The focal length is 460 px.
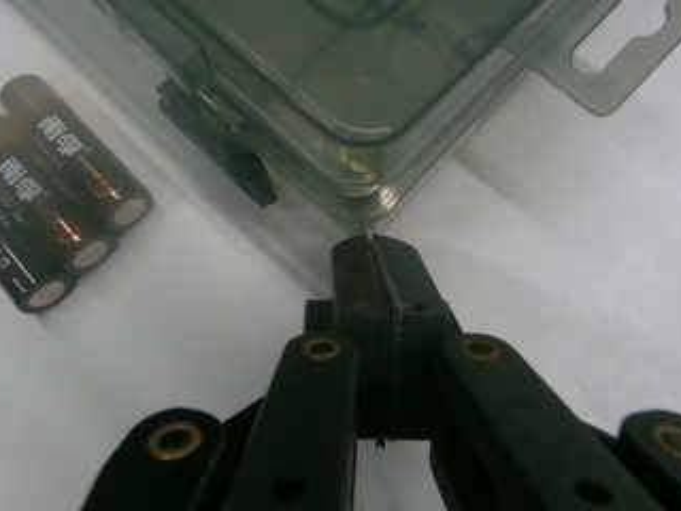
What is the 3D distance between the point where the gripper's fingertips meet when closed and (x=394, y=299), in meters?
0.034

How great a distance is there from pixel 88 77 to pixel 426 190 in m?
0.105

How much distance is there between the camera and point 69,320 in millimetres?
120

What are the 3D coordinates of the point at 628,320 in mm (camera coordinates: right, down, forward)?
(68, 15, 111)

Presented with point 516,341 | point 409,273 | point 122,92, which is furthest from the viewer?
point 122,92

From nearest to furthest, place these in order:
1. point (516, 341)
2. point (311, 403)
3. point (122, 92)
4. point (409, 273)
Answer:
point (311, 403), point (409, 273), point (516, 341), point (122, 92)

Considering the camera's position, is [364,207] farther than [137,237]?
No

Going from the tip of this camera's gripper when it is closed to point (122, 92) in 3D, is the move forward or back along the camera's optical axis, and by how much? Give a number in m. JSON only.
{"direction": "forward", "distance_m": 0.020}

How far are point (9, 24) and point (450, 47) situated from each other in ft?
0.443

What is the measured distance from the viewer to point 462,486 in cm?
6.7

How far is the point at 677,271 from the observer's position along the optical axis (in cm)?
11.2

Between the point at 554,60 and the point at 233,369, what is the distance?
0.096 metres

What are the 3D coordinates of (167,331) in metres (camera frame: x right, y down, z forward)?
(-0.045, 0.019, 0.118)

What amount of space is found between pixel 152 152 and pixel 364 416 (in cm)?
9.4

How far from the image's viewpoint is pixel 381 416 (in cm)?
8.0

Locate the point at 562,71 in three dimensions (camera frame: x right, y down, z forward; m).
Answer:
(0.040, -0.034, 0.085)

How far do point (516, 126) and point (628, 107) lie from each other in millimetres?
29

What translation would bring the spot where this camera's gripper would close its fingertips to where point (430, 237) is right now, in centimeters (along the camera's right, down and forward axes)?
(1.7, -1.1, 0.5)

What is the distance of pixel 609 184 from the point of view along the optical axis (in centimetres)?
11.7

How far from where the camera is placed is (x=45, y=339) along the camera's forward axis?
0.119m

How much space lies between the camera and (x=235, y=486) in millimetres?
48

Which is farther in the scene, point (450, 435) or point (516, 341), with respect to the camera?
point (516, 341)

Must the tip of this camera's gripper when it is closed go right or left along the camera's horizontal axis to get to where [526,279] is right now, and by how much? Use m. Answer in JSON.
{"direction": "right", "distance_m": 0.040}

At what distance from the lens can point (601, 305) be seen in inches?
4.39

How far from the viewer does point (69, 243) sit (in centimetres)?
11.0

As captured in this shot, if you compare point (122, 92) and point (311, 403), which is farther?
point (122, 92)
